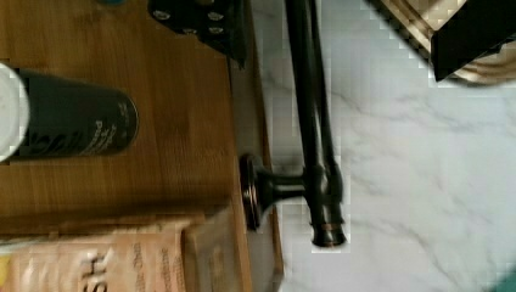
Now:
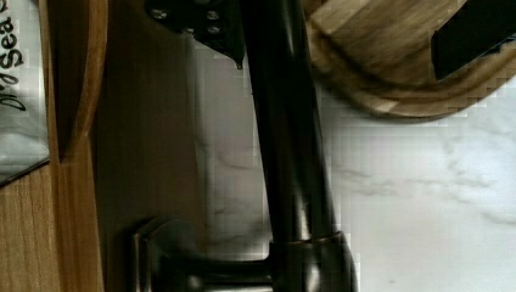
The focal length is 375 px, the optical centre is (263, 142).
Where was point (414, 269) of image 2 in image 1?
[482, 176]
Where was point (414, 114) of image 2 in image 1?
[491, 82]
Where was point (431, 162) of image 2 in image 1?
[497, 111]
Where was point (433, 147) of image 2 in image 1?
[499, 102]
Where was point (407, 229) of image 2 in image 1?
[479, 152]
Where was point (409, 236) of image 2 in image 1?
[481, 156]
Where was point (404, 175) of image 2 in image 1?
[480, 119]
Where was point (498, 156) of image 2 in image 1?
out of view
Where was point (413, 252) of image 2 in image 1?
[482, 166]
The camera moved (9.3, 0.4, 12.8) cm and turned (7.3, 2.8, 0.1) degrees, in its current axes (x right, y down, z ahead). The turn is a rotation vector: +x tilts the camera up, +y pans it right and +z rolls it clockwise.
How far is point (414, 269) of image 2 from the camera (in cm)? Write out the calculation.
In image 1: (482, 176)
Lens distortion: small
With the camera's turn undone = (482, 176) rotated by (-7.3, -2.8, -0.1) degrees = (462, 223)
Parallax in x = 462 − 414 = 48 px
Pixels from centre = 462 − 263 = 199 px
Depth = (focal length × move right − pixels from centre × move ahead) / parallax = (375 × 9.3 − 199 × 12.8) / 48 = (3487.5 − 2547.2) / 48 = 940.3 / 48 = 19.6 cm
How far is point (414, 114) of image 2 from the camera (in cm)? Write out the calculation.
In image 1: (491, 82)
Lens distortion: small
With the camera's turn undone = (491, 82) rotated by (-7.3, -2.8, -0.1) degrees = (464, 131)
Parallax in x = 464 − 414 = 50 px
Pixels from centre = 464 − 263 = 201 px
Depth = (focal length × move right − pixels from centre × move ahead) / parallax = (375 × 9.3 − 201 × 12.8) / 50 = (3487.5 − 2572.8) / 50 = 914.7 / 50 = 18.3 cm
